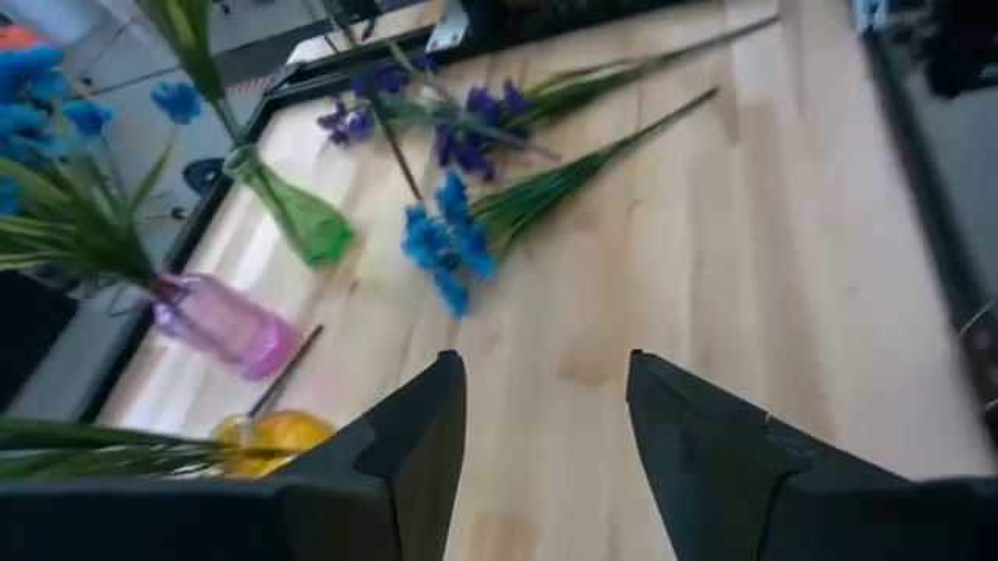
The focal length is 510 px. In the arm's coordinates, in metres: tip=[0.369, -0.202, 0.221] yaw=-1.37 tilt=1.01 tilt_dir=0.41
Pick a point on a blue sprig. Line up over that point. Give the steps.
Blue sprig: pixel (445, 246)
Spot straight below the gripper: (648, 541)
Error right in the picture ≈ -0.127 m
Error up in the picture ≈ 0.226 m
Picture right, in the arm's axes = (cos(yaw), sin(yaw)) = (cos(-1.37), sin(-1.37)) = (0.199, -0.980)
Picture up, in the arm's axes = (-sin(yaw), cos(yaw)) = (0.980, 0.199)
Move = error right * picture right + error up * picture up = -0.127 * (0.199, -0.980) + 0.226 * (0.980, 0.199) = (0.196, 0.169) m
Target = tip + move = (0.369, -0.202) + (0.196, 0.169) = (0.565, -0.033) m
Distance to move = sqrt(0.196^2 + 0.169^2) = 0.259 m
Lined up before moving (within 0.02 m)? 0.259 >= 0.02, so no
